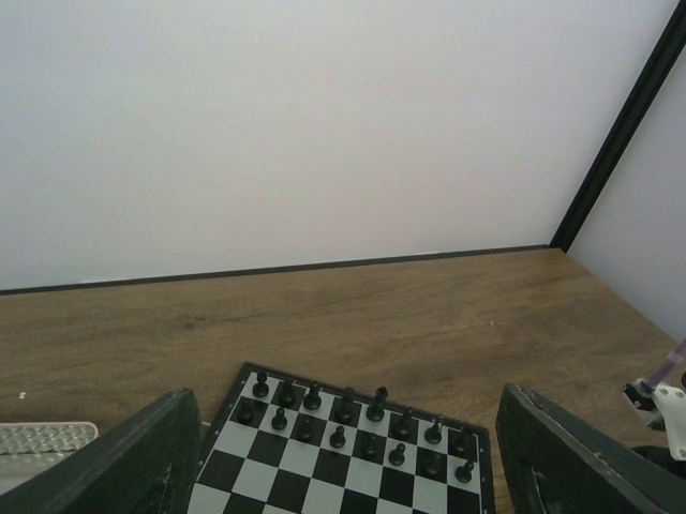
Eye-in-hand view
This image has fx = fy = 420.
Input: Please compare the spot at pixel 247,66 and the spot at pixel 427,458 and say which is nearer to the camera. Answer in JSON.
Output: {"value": "spot at pixel 427,458"}
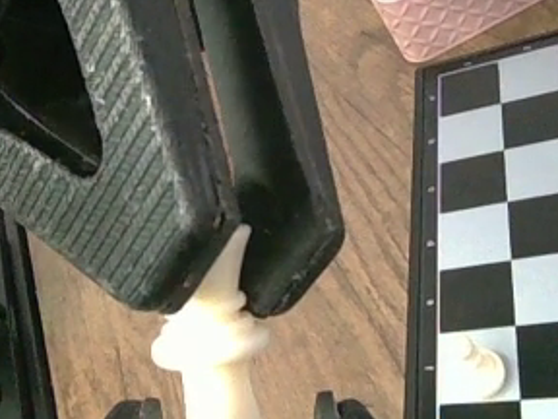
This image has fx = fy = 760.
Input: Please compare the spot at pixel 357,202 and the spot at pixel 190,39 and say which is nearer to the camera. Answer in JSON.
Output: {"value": "spot at pixel 190,39"}
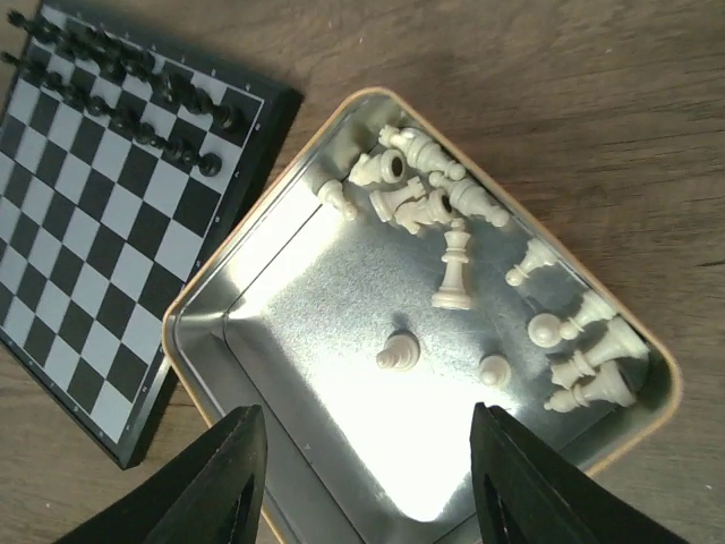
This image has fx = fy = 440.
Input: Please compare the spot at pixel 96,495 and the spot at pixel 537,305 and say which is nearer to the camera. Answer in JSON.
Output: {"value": "spot at pixel 537,305"}
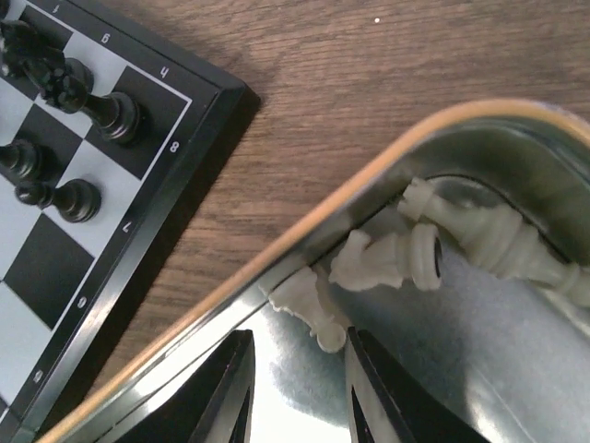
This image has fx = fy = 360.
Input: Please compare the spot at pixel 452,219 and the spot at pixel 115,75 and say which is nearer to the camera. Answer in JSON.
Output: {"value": "spot at pixel 452,219"}
